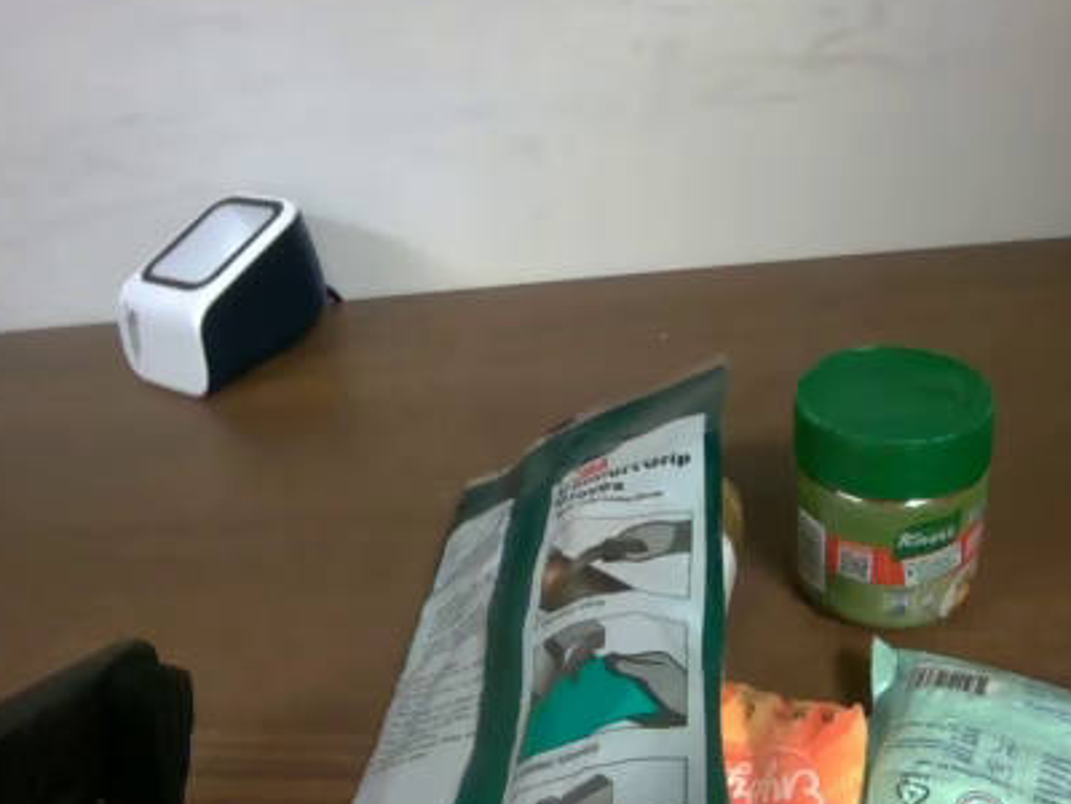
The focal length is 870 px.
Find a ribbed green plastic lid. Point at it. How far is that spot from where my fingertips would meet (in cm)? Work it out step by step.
Where the fingertips would meet: at (595, 697), depth ≈ 9.5 cm
Ribbed green plastic lid: at (892, 403), depth ≈ 28.7 cm
Forward = object depth - fingertip depth = 28.7 - 9.5 = 19.2 cm
Right of the fingertips ≈ 9.8 cm
Down from the fingertips ≈ -2.6 cm
Distance = √(forward² + right² + down²) = √(19.2² + 9.8² + (-2.6)²) = 21.7 cm
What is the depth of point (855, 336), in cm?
50.9
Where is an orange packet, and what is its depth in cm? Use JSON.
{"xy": [793, 741], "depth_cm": 24.3}
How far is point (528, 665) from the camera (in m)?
0.25
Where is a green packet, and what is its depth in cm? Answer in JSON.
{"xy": [983, 738], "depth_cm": 23.1}
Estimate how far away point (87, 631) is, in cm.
36.5
